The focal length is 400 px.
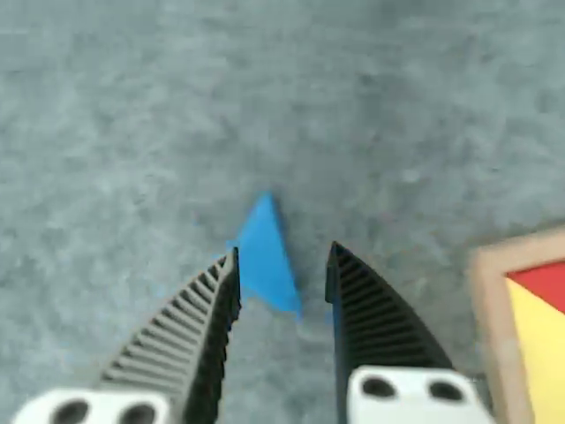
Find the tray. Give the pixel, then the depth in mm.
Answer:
(495, 291), 148 mm

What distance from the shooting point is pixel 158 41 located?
14.6 cm

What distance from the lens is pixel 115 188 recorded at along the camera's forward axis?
0.145 meters

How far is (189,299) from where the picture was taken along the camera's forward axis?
0.102 m

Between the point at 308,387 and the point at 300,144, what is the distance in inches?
3.64

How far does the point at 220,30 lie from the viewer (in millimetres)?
148

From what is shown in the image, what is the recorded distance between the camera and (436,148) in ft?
0.509

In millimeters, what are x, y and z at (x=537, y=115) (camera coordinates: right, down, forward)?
(101, -39, 159)

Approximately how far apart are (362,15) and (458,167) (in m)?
0.069

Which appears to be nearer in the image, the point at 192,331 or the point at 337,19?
the point at 192,331

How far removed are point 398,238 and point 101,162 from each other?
4.51 inches

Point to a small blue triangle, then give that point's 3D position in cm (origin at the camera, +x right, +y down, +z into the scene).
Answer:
(264, 257), at (-0.6, 1.7, 15.0)

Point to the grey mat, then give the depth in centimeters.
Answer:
[132, 105], 14.6 centimeters

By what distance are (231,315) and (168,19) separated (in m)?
0.109

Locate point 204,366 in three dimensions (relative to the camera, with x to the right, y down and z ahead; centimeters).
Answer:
(-1.6, 3.2, 8.5)

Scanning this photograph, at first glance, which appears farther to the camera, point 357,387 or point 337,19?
point 337,19

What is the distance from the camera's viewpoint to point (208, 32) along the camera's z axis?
14.8cm

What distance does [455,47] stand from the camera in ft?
0.511

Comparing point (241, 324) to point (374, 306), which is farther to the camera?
point (241, 324)

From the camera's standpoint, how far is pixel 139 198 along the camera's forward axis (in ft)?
0.479
